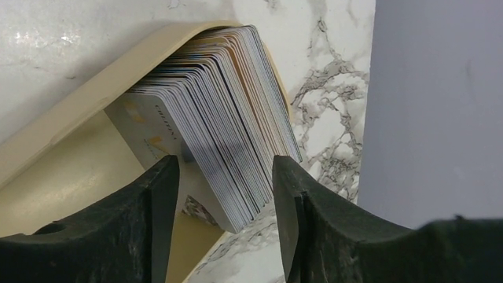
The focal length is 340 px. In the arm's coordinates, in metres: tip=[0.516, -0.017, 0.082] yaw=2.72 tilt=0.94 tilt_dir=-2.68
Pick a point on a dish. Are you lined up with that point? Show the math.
Dish: at (56, 141)
Where the gripper would land if it went straight down: (220, 158)
Error right in the picture ≈ -0.062 m
Error up in the picture ≈ 0.016 m
Picture right, in the arm's axes = (cos(yaw), sin(yaw)) = (cos(2.72), sin(2.72)) = (-0.912, 0.409)
Picture up, in the arm's axes = (-sin(yaw), cos(yaw)) = (-0.409, -0.912)
Move = error right * picture right + error up * picture up = -0.062 * (-0.912, 0.409) + 0.016 * (-0.409, -0.912) = (0.050, -0.040) m
Target = tip + move = (0.516, -0.017) + (0.050, -0.040) = (0.566, -0.057) m
Length of the move = sqrt(0.050^2 + (-0.040)^2) = 0.064 m
Lined up (within 0.02 m)? 0.064 >= 0.02, so no
